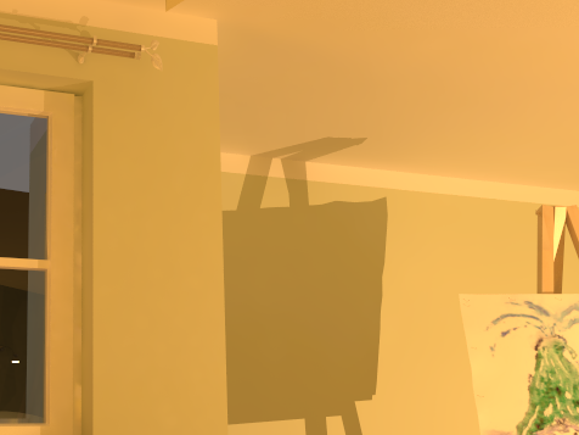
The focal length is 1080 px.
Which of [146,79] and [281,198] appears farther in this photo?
[281,198]

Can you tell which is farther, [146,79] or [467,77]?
[467,77]

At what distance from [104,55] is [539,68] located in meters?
1.87

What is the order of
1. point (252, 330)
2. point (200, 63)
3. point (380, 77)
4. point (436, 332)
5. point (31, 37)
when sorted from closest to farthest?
point (31, 37) → point (200, 63) → point (380, 77) → point (252, 330) → point (436, 332)

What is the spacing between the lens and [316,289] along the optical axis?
17.9 feet

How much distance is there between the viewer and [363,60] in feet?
14.4

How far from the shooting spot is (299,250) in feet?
18.0

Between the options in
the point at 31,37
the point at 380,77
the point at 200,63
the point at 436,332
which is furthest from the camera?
the point at 436,332

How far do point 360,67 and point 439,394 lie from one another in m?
1.99

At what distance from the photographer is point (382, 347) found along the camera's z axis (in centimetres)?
554

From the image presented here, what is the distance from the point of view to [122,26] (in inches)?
150

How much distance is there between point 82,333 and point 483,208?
305 cm

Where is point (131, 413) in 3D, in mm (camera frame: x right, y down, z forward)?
(-509, 633, 3459)

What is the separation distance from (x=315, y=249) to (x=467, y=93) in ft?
3.98

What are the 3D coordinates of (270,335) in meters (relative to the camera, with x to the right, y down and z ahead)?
(-0.09, 0.58, 5.28)

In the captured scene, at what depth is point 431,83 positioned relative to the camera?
4649mm

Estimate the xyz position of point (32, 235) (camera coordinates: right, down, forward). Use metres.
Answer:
(-0.87, 0.06, 3.63)

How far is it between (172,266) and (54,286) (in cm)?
40

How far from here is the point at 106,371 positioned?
3.46m

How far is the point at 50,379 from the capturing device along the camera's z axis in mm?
3502

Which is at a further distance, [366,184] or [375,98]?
[366,184]

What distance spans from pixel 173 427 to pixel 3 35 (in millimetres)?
1373

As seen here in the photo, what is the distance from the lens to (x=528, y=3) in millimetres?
3942
